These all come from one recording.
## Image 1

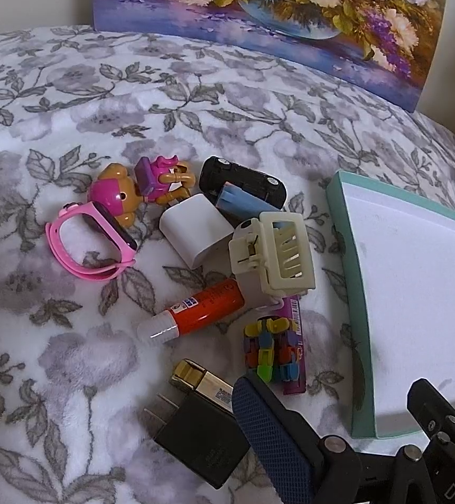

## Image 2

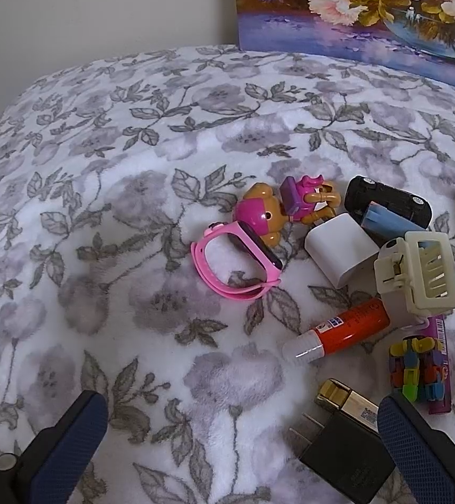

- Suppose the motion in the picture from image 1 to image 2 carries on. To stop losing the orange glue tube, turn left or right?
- right
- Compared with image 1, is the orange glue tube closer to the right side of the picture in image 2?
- yes
